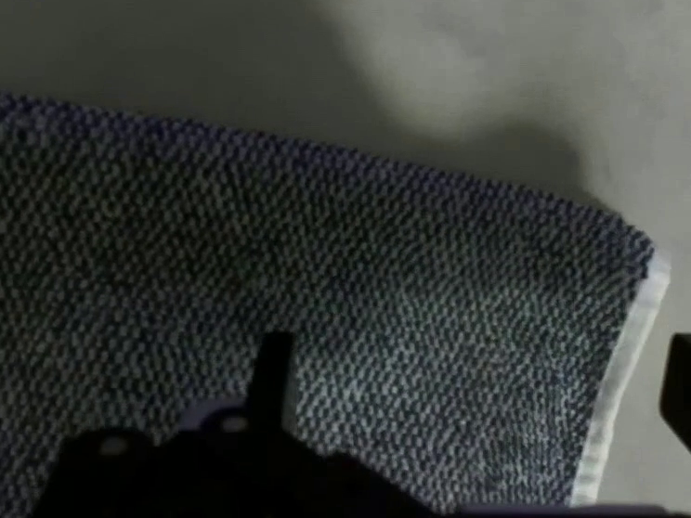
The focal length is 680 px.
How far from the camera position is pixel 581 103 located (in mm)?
223

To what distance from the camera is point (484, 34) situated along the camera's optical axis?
21.3 cm

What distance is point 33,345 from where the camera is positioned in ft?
0.56

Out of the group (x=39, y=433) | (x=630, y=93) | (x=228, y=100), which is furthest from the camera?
(x=630, y=93)

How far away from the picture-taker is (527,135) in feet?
0.72

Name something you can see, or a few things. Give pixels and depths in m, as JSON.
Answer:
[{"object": "towel", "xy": [41, 268], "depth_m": 0.174}]

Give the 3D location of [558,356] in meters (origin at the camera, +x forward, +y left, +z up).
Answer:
(0.205, -0.065, -0.030)

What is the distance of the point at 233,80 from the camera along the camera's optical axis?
0.643 ft

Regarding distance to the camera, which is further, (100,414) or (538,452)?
(538,452)

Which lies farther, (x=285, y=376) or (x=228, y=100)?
(x=228, y=100)

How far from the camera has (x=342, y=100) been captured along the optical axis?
20.4 centimetres

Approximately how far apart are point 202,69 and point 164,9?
18 millimetres

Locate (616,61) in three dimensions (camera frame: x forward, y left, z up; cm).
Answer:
(22.5, -8.9, 6.5)

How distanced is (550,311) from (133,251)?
121mm

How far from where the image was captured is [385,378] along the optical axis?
195 millimetres

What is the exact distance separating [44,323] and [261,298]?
0.180 ft

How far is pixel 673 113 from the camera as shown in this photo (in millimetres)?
231

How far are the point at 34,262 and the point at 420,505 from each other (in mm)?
128
